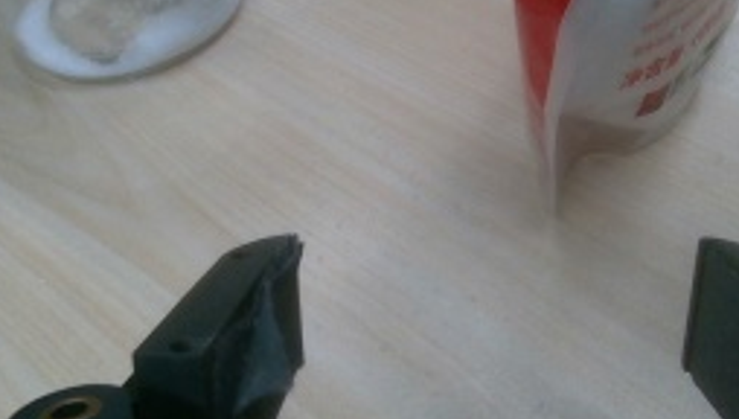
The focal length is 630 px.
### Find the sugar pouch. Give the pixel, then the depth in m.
(635, 1), 0.11 meters

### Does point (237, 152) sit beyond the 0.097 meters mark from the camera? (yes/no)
yes

